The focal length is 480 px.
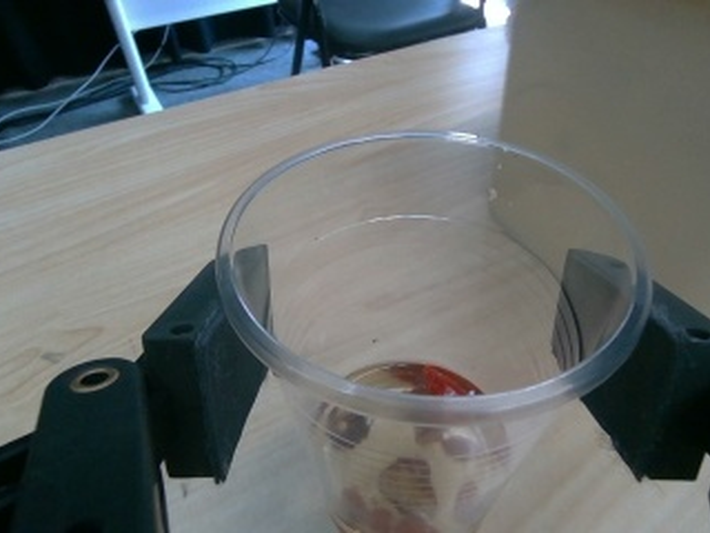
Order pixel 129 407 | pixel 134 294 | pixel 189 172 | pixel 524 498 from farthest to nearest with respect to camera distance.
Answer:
pixel 189 172, pixel 134 294, pixel 524 498, pixel 129 407

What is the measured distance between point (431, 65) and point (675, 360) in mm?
393

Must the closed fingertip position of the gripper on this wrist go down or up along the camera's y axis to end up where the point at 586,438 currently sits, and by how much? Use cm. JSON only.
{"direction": "down", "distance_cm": 5.5}

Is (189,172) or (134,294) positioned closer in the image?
(134,294)

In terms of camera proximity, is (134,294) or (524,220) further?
(134,294)

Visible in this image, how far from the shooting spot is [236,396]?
0.085 m

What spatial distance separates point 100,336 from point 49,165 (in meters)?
0.168

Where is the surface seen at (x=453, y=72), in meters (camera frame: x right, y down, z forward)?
(0.083, -0.164, 0.403)

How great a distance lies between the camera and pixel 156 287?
23.9cm

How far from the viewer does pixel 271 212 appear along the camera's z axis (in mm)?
99

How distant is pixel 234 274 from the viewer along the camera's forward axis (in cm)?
8.2

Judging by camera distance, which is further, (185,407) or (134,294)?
(134,294)

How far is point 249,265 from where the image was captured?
9.2cm

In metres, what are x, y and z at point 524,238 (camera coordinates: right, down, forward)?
(0.041, -0.007, 0.116)

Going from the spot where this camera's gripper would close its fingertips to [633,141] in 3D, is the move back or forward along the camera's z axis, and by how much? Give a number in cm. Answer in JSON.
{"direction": "forward", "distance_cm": 5.4}

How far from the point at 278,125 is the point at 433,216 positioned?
0.251 metres

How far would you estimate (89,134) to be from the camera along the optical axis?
13.84 inches

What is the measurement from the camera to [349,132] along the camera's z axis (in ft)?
1.116

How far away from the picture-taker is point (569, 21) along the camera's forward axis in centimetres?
17.3

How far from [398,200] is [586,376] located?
0.071m

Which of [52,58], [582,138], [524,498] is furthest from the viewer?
[52,58]

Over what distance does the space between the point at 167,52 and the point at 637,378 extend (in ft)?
7.162

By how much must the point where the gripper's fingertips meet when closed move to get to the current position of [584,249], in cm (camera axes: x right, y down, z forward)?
(3.3, -1.1, -1.9)

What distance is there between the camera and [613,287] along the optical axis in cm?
8.5

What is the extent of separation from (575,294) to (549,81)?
129mm

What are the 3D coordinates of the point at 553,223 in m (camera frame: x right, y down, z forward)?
(0.043, -0.009, 0.103)

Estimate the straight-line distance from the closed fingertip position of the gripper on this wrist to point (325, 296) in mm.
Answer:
29
